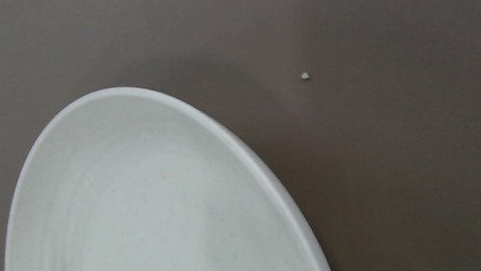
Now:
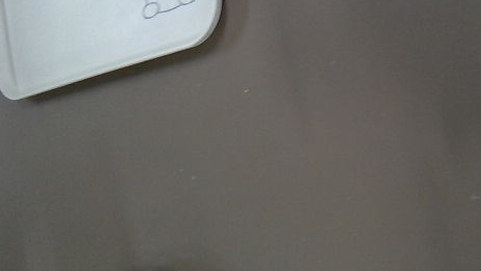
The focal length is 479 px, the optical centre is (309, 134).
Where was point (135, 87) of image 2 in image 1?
out of view
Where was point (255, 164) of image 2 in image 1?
out of view
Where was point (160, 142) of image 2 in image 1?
out of view
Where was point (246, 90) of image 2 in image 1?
out of view
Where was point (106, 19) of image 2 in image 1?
out of view
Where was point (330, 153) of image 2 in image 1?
out of view
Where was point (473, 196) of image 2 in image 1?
out of view
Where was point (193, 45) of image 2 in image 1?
out of view
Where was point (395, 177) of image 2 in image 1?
out of view
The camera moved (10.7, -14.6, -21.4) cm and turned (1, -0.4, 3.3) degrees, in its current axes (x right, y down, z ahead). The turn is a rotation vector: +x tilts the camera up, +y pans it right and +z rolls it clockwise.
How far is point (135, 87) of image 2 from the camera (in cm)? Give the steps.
Same point in image 1: out of view, so can't triangulate
Estimated depth ≈ 39.9 cm
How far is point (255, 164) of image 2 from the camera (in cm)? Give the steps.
Same point in image 1: out of view, so can't triangulate
Estimated depth ≈ 34.8 cm
